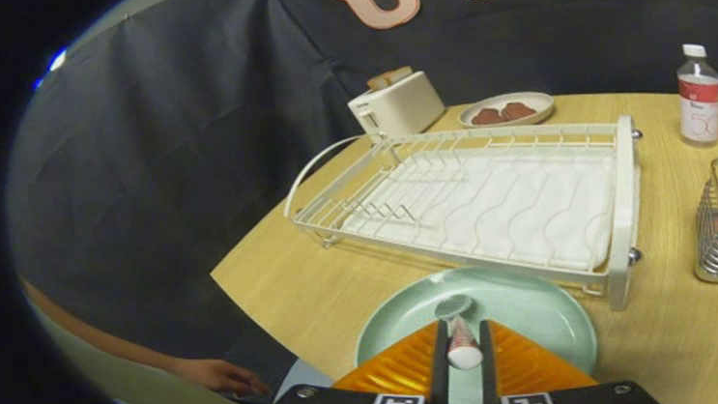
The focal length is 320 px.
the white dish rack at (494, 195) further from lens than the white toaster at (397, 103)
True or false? False
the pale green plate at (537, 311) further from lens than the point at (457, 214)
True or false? False
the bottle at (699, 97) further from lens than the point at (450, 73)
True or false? False
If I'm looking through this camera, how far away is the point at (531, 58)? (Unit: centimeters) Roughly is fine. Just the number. 55
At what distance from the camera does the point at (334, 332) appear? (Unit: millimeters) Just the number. 335
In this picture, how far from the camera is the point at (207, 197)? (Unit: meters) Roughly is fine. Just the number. 0.93
